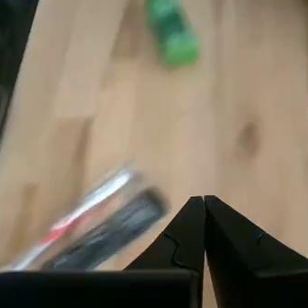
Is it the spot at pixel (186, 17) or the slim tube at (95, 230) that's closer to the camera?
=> the slim tube at (95, 230)
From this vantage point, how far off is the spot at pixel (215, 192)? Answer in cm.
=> approximately 27.1 cm
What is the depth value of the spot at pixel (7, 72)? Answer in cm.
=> approximately 35.4 cm
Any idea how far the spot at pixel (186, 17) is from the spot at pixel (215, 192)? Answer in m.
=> approximately 0.216 m
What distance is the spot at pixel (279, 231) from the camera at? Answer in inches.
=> approximately 9.8 in
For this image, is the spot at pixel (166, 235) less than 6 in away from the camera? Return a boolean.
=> true
